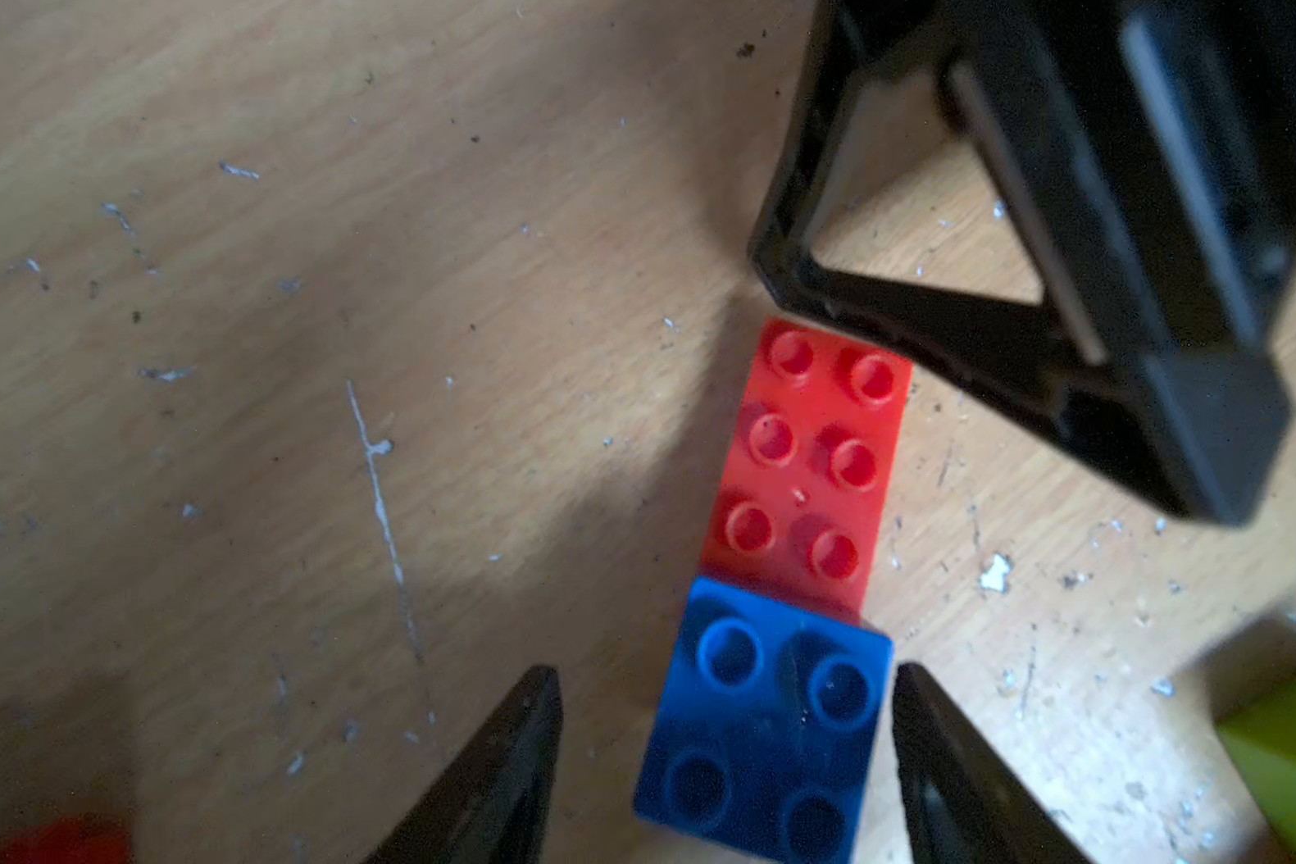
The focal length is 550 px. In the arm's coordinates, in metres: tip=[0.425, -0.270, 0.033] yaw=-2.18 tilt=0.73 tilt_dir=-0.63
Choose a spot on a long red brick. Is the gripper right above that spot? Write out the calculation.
Long red brick: at (811, 461)
Going straight down, the gripper lands at: (713, 689)
Error right in the image ≈ 0.019 m
Error up in the image ≈ 0.037 m
Image right, in the arm's axes = (cos(yaw), sin(yaw)) = (cos(-2.18), sin(-2.18)) = (-0.572, -0.820)
Image up, in the arm's axes = (-sin(yaw), cos(yaw)) = (0.820, -0.572)
Move = error right × image right + error up × image up = 0.019 × (-0.572, -0.820) + 0.037 × (0.820, -0.572) = (0.019, -0.037) m
New position = tip + move = (0.425, -0.270) + (0.019, -0.037) = (0.444, -0.307) m
Distance to move = √(0.019² + (-0.037)²) = 0.042 m
Lined up (within 0.02 m)? 0.042 ≥ 0.02, so no
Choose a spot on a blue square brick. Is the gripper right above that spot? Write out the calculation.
Blue square brick: at (761, 724)
Going straight down, the gripper lands at: (713, 689)
Error right in the image ≈ 0.007 m
Error up in the image ≈ -0.003 m
Image right, in the arm's axes = (cos(yaw), sin(yaw)) = (cos(-2.18), sin(-2.18)) = (-0.572, -0.820)
Image up, in the arm's axes = (-sin(yaw), cos(yaw)) = (0.820, -0.572)
Move = error right × image right + error up × image up = 0.007 × (-0.572, -0.820) + (-0.003) × (0.820, -0.572) = (-0.006, -0.004) m
New position = tip + move = (0.425, -0.270) + (-0.006, -0.004) = (0.419, -0.274) m
Distance to move = √((-0.006)² + (-0.004)²) = 0.007 m
Lined up (within 0.02 m)? 0.007 < 0.02, so yes
